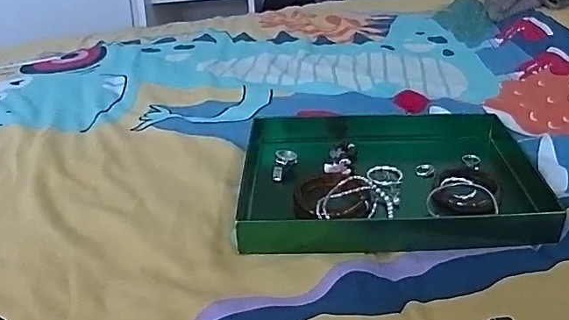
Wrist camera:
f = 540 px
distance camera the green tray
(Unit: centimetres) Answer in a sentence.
The green tray sits 58.9cm from the camera.

